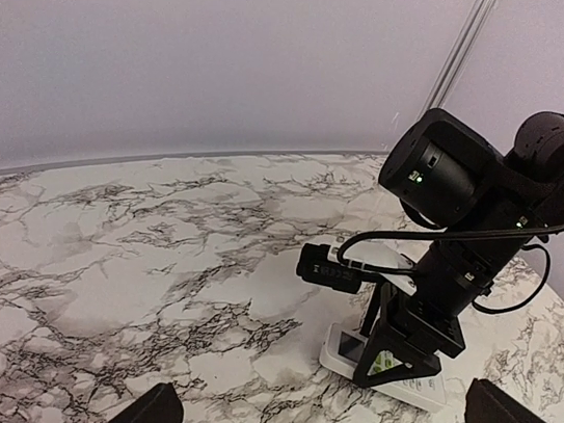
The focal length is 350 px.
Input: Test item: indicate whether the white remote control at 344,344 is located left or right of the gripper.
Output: Looks like right.
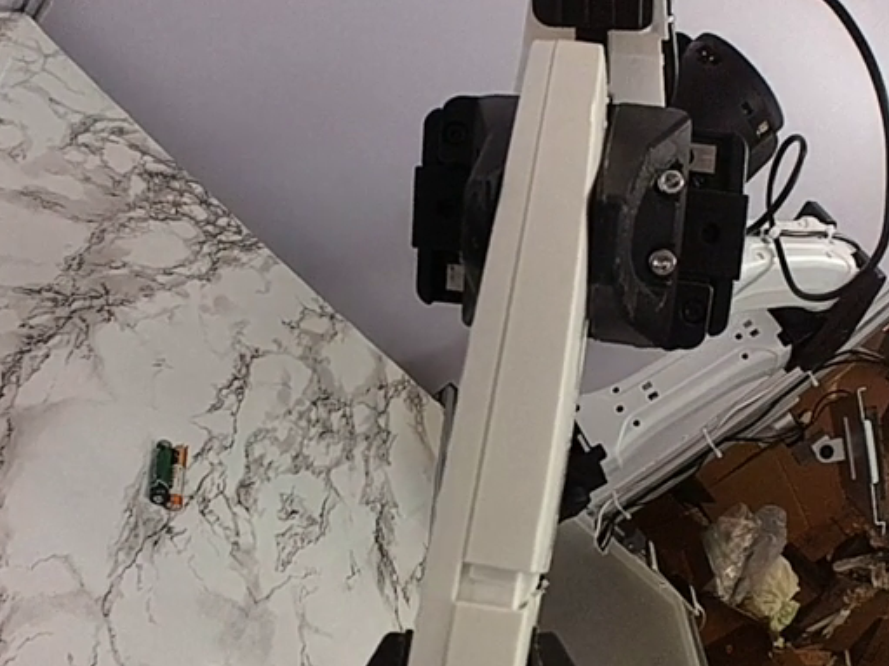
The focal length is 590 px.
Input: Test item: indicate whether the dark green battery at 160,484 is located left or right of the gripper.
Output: Looks like left.
